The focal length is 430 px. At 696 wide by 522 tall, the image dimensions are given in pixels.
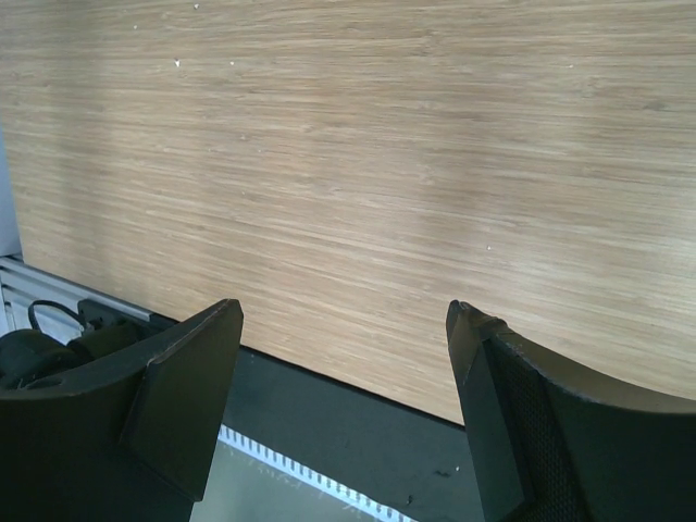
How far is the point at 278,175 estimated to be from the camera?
1.194 feet

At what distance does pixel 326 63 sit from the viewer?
319mm

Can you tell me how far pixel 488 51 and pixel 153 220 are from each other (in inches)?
14.24

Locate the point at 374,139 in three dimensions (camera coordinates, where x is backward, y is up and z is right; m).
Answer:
(-0.316, 0.090, 0.019)

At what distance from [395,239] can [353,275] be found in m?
0.05

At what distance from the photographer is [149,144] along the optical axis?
1.406ft

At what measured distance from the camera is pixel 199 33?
1.205ft

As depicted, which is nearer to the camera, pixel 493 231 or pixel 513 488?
pixel 513 488

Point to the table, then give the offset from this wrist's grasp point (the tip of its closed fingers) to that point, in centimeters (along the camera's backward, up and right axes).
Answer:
(435, 164), offset (-15.0, 8.5, 6.3)

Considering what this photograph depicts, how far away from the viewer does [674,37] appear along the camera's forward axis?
0.22 metres

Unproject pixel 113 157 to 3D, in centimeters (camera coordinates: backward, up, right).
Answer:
(-46.0, 11.3, -25.7)

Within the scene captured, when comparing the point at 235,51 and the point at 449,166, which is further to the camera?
the point at 235,51

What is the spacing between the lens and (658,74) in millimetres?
230

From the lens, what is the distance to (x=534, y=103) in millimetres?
261

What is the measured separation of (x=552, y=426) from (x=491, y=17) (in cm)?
26.4

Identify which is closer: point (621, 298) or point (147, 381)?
point (147, 381)

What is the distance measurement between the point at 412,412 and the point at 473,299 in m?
0.12

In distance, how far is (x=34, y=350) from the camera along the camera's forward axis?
1.322ft
